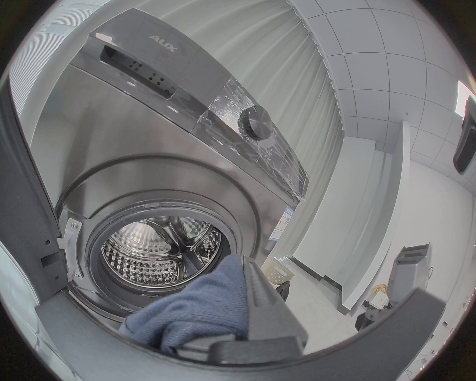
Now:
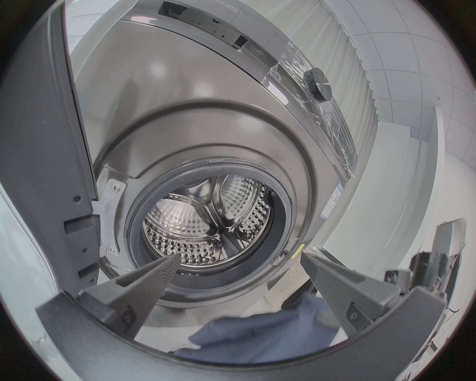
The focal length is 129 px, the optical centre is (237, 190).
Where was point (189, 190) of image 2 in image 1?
hidden
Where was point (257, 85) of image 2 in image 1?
[187, 135]
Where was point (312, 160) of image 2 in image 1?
[251, 194]
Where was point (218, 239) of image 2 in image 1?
[180, 257]
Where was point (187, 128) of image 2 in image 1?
[128, 177]
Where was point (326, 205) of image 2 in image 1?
[274, 229]
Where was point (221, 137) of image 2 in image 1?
[158, 182]
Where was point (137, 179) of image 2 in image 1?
[90, 219]
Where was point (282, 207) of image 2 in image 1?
[225, 237]
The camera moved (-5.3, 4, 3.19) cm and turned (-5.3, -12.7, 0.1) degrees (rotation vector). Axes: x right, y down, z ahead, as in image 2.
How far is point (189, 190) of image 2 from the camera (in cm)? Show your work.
In image 1: hidden, so can't triangulate
Estimated depth ~ 45.2 cm
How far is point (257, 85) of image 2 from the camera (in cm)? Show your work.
In image 1: (187, 135)
Lens distortion: too large to triangulate
Estimated depth ~ 13.2 cm
